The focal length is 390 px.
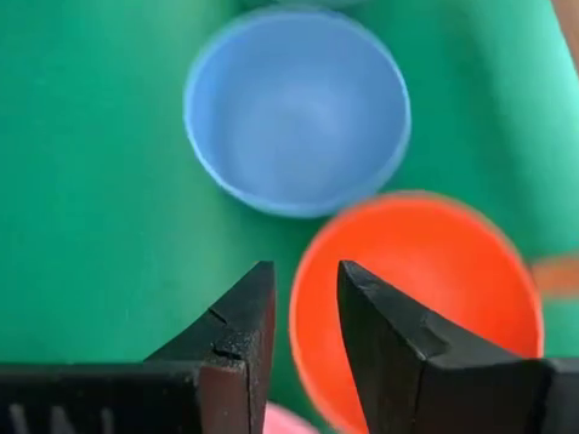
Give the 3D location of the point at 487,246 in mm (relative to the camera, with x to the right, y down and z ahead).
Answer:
(121, 18, 245)

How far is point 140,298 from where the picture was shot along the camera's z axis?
0.294 meters

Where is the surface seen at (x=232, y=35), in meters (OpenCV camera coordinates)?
(-0.039, -0.125, 0.268)

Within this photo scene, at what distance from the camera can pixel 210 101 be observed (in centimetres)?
28.2

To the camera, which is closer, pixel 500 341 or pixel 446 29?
pixel 500 341

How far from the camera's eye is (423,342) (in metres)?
0.065

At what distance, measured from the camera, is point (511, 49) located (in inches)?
14.38

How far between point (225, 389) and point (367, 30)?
0.381 m

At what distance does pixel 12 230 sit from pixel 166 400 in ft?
1.118

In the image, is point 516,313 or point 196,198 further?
point 196,198

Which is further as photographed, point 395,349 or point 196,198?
point 196,198

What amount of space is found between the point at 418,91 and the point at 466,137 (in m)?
0.058

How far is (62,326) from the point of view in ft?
0.938

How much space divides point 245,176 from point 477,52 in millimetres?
244

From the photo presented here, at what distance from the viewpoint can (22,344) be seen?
0.281 metres

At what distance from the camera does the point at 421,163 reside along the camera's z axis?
0.331 m

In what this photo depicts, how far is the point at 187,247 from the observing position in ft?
1.001

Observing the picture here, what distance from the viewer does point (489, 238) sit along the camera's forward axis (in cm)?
24.1

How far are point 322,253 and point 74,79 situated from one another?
0.894ft

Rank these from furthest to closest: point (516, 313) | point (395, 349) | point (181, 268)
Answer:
point (181, 268), point (516, 313), point (395, 349)

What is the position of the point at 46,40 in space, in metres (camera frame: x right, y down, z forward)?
(-0.222, -0.161, 0.349)

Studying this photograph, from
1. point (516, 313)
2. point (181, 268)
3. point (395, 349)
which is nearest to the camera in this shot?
point (395, 349)

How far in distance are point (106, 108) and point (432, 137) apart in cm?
28.1
